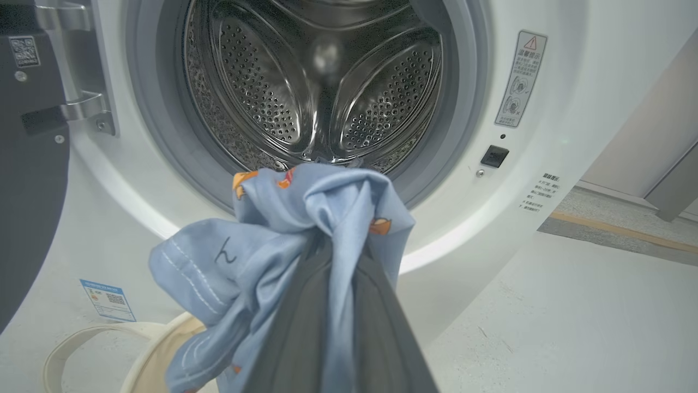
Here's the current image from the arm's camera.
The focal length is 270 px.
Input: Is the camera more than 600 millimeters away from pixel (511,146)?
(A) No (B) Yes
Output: A
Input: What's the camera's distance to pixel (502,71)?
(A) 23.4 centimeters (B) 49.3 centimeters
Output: A
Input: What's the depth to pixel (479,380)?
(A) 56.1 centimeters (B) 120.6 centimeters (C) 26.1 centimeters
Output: A
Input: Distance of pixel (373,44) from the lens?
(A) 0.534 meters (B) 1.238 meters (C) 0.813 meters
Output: A
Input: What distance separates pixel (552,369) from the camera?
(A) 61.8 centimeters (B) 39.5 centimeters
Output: A
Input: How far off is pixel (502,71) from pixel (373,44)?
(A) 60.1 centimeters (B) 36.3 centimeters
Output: B
